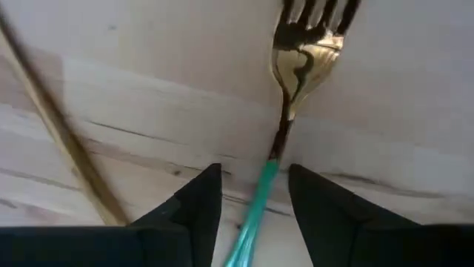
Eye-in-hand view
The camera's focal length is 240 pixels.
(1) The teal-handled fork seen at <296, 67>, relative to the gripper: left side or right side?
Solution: Right
